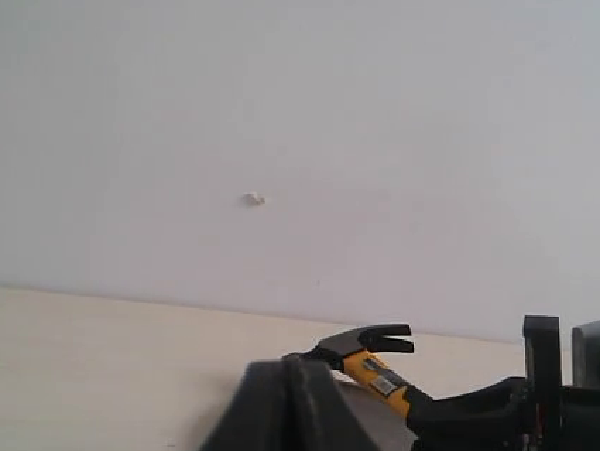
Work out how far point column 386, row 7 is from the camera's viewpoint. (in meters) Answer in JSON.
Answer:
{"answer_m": 0.645}
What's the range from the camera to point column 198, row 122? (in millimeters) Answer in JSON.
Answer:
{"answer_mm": 652}
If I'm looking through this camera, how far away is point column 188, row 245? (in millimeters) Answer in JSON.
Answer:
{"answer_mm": 694}
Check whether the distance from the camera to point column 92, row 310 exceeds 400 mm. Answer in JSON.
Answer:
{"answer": true}
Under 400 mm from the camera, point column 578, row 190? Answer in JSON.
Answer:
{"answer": false}
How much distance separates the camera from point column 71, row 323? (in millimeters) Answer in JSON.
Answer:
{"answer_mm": 627}
